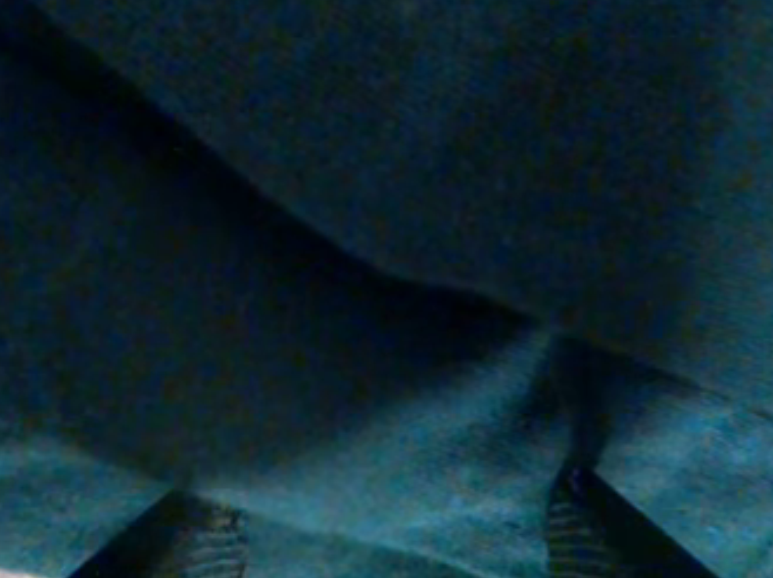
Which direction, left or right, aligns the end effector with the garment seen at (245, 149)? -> left
